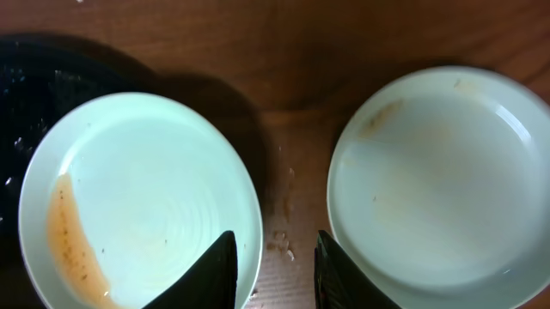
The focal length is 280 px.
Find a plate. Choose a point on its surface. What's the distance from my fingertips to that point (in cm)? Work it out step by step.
Where the fingertips would meet: at (271, 255), depth: about 9.5 cm
Plate: at (163, 188), depth: about 21.6 cm
Forward = object depth - fingertip depth = 21.6 - 9.5 = 12.1 cm
Right of the fingertips: about -8.4 cm
Down from the fingertips: about -0.8 cm
Straight-line distance = sqrt(forward^2 + right^2 + down^2) = sqrt(12.1^2 + (-8.4)^2 + (-0.8)^2) = 14.8 cm
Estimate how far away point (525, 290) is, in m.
0.215
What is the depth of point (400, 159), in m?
0.223
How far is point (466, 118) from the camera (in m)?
0.221
